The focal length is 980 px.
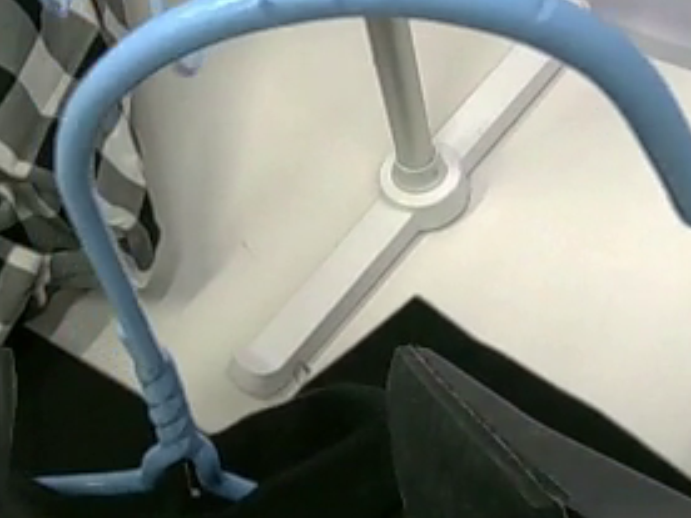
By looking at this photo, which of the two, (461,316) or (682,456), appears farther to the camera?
(461,316)

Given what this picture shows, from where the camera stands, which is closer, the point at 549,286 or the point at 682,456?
the point at 682,456

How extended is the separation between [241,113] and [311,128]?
2.34 inches

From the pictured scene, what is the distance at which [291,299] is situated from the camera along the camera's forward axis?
2.087 ft

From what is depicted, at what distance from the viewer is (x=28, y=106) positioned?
0.577 metres

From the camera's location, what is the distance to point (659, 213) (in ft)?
2.150

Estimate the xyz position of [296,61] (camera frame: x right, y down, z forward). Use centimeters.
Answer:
(-4.0, -15.6, 77.5)

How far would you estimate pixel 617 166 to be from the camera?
2.227 feet

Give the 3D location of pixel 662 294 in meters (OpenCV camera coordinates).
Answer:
(0.189, 0.021, 0.625)

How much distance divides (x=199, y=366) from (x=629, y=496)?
1.851ft

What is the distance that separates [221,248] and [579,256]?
0.238 m

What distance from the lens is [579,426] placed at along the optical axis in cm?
58.6

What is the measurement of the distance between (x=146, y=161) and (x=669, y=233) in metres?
0.372

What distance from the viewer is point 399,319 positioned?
63.9cm

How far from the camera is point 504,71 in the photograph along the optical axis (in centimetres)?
71.1

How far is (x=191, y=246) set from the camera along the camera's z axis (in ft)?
2.276

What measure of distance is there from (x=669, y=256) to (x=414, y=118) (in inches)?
7.12

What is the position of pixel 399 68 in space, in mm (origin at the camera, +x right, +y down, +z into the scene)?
(29, -108, 565)

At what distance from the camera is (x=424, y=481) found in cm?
13.2

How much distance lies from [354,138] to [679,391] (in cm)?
28.0
